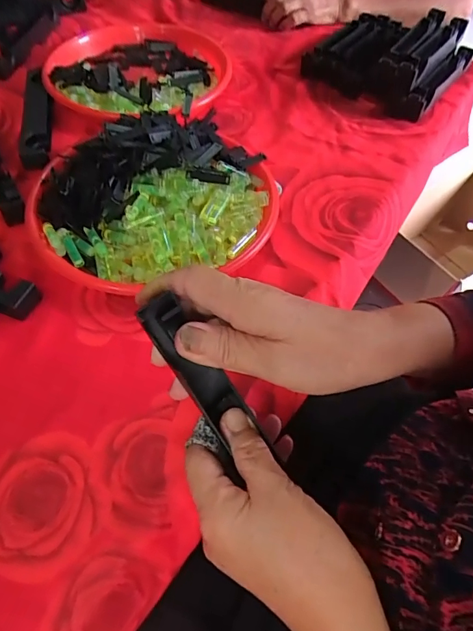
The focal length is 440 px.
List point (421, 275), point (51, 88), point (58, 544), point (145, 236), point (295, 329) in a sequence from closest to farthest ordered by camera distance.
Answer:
1. point (295, 329)
2. point (58, 544)
3. point (145, 236)
4. point (51, 88)
5. point (421, 275)

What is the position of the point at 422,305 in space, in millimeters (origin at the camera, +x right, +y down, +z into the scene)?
(120, -7, 283)

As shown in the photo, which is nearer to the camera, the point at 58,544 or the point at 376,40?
the point at 58,544

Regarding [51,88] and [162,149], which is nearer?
[162,149]

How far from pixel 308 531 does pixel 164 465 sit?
0.468ft

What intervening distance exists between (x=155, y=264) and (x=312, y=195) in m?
0.220

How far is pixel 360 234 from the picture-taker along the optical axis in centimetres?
48.0

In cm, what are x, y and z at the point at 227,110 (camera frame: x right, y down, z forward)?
(-1.2, -27.7, 59.2)

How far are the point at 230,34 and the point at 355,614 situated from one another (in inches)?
30.89

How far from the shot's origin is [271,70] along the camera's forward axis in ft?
2.181

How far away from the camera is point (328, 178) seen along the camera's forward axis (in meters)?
0.529

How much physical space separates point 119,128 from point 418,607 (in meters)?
0.480

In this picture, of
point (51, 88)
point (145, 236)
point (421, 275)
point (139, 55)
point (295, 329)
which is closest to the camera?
point (295, 329)

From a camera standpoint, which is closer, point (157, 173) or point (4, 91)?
point (157, 173)

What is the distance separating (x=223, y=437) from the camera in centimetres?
26.6

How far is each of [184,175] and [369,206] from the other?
216 millimetres

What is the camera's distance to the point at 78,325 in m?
0.403

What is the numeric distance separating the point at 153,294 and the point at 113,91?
40.3cm

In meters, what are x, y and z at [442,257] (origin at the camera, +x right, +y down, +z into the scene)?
(0.562, -0.160, 1.200)

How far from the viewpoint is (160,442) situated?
34.4 cm

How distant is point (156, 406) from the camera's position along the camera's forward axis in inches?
14.13

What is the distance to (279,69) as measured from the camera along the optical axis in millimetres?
667

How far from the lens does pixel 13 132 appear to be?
550 millimetres
